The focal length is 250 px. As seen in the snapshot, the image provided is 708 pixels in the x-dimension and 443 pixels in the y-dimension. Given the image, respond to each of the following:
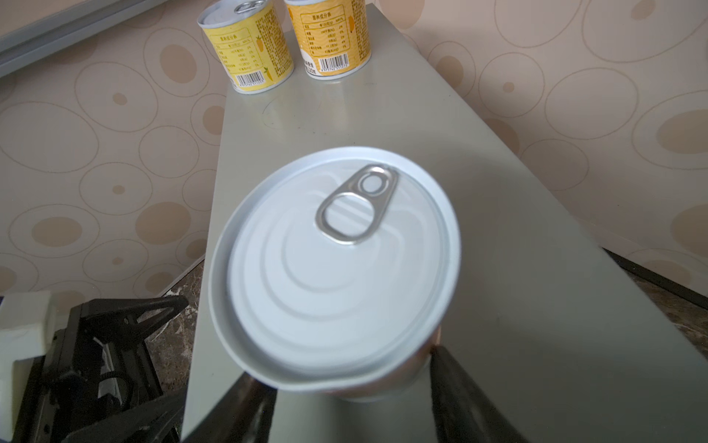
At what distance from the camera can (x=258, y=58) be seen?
9.69 inches

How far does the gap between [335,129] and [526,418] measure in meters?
0.20

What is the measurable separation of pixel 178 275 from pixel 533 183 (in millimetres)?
776

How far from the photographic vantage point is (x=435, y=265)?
7.3 centimetres

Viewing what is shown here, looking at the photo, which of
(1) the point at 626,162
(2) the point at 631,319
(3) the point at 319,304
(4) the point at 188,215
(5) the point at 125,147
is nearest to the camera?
(3) the point at 319,304

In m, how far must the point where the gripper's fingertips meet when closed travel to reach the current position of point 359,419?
0.03

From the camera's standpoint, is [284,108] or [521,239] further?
[284,108]

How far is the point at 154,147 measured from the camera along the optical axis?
48.5 cm

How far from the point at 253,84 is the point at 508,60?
0.39 meters

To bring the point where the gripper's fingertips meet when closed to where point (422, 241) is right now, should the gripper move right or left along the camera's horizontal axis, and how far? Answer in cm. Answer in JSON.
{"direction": "right", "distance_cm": 2.3}

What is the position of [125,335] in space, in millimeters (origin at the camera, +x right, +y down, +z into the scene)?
(-238, 114, 258)

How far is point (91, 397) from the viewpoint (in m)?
0.21

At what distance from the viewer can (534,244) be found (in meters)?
0.12

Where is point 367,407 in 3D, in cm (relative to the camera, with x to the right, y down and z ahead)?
(0.6, 7.2, 10.1)

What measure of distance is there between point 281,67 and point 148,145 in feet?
1.26

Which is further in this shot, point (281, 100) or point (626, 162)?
point (626, 162)

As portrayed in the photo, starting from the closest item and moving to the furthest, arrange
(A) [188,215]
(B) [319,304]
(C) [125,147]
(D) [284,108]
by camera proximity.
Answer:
(B) [319,304]
(D) [284,108]
(C) [125,147]
(A) [188,215]

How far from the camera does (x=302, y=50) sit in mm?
248

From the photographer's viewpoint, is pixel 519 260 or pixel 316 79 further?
pixel 316 79

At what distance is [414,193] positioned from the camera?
8.8 centimetres

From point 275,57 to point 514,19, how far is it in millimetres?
350

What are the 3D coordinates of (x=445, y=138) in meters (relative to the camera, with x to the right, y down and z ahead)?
(0.065, -0.053, 0.176)

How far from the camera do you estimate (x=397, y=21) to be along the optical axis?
48.4 cm

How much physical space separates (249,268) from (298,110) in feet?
0.62

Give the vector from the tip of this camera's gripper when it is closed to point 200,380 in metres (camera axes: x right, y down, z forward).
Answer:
(-0.073, 0.023, 0.026)

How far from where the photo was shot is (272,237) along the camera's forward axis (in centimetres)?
9.1

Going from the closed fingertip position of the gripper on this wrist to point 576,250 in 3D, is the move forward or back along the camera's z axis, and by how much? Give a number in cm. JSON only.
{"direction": "forward", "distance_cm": 2.4}
